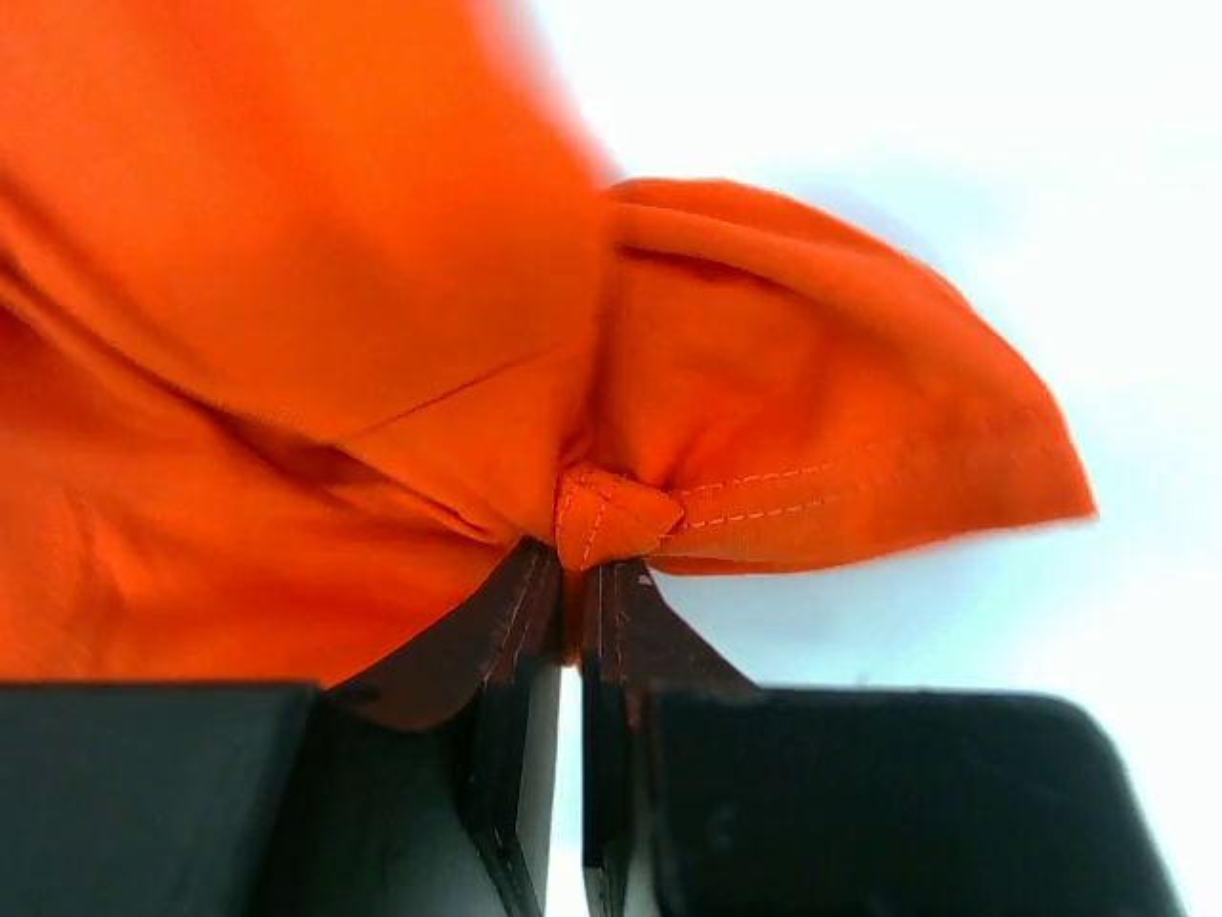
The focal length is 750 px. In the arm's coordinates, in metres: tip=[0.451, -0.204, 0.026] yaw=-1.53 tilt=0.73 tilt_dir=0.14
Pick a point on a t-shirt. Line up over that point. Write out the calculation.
T-shirt: pixel (382, 287)
Where the gripper would land: (575, 554)
Offset right in the image: about -0.031 m
Offset up in the image: about 0.050 m
Image right, in the arm's axes = (cos(yaw), sin(yaw)) = (cos(-1.53), sin(-1.53)) = (0.041, -0.999)
Image up, in the arm's axes = (-sin(yaw), cos(yaw)) = (0.999, 0.041)
Move = offset right * image right + offset up * image up = -0.031 * (0.041, -0.999) + 0.050 * (0.999, 0.041) = (0.049, 0.033) m
New position = tip + move = (0.451, -0.204) + (0.049, 0.033) = (0.500, -0.171) m
Distance to move = sqrt(0.049^2 + 0.033^2) = 0.059 m
Lined up before the move (within 0.02 m)? 0.059 >= 0.02, so no
